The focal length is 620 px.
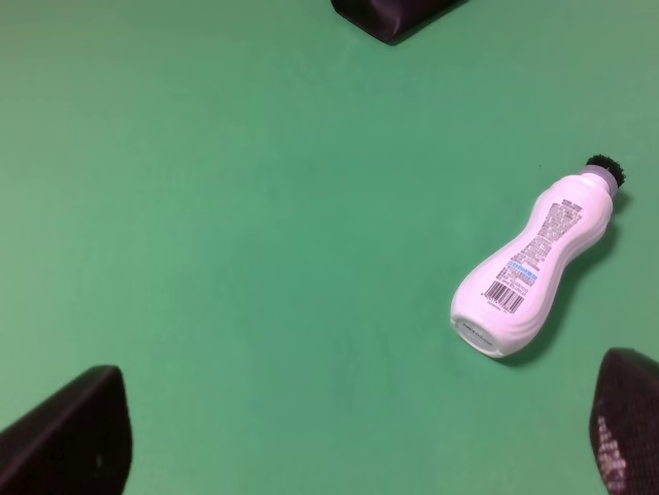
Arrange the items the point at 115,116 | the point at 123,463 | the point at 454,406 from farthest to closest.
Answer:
the point at 115,116 → the point at 454,406 → the point at 123,463

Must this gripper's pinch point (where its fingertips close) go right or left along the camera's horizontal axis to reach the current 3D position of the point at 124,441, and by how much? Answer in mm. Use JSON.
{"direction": "left", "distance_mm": 36}

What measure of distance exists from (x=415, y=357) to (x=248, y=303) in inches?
4.18

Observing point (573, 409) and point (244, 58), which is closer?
point (573, 409)

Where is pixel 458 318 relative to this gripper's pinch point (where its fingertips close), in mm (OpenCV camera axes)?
(65, 7, 224)

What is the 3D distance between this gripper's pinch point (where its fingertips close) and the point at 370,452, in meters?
0.225

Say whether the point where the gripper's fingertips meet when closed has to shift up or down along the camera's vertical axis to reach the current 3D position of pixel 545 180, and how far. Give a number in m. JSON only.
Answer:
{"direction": "up", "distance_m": 0.077}

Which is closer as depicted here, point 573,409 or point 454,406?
point 573,409

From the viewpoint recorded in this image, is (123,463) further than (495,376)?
No

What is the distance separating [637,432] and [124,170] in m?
0.404

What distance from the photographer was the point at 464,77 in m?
0.462

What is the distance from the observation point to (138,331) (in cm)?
37.8

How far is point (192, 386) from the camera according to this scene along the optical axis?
0.109 meters

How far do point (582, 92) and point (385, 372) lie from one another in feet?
0.830

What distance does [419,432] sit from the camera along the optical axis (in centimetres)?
33.9

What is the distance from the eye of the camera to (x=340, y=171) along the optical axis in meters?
0.428

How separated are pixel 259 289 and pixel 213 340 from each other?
42 mm

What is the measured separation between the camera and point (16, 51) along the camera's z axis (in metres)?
0.496

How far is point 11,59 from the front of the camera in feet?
1.614

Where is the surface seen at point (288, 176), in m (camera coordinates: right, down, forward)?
(-0.032, -0.051, 0.428)

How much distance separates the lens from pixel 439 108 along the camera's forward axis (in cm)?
45.0

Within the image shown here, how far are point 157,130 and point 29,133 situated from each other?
9.2cm

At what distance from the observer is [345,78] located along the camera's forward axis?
18.41 inches

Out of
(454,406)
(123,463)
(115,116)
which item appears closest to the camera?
(123,463)

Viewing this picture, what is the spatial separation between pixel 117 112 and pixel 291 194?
150 mm

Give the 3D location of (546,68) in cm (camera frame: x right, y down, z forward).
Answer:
(15.5, -13.5, 46.4)

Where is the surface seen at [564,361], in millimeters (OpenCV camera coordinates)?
(130, 62, 356)
